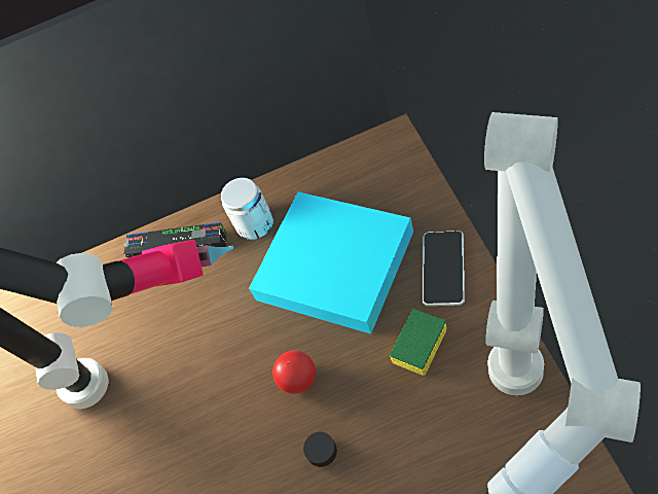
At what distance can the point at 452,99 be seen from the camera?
2612mm

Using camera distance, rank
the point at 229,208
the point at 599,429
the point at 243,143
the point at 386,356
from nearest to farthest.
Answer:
the point at 599,429 → the point at 386,356 → the point at 229,208 → the point at 243,143

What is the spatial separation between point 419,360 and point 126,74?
80.9cm

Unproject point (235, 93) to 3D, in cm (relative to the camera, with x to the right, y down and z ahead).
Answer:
(-20.1, -33.2, 172.2)

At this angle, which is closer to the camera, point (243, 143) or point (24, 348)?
point (24, 348)

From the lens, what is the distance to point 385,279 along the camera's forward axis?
1412mm

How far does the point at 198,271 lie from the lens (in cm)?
119.7

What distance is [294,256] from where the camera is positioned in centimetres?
147.5

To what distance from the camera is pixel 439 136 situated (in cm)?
254.2

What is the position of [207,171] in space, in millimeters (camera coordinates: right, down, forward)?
(-287, -178, 1877)

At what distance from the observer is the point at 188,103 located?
66.84 inches

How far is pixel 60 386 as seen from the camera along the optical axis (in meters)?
1.378

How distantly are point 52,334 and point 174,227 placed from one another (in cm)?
35.7

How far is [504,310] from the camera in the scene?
3.697 feet

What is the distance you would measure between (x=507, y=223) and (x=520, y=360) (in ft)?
1.027

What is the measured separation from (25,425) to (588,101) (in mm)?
1886

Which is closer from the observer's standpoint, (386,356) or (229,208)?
(386,356)
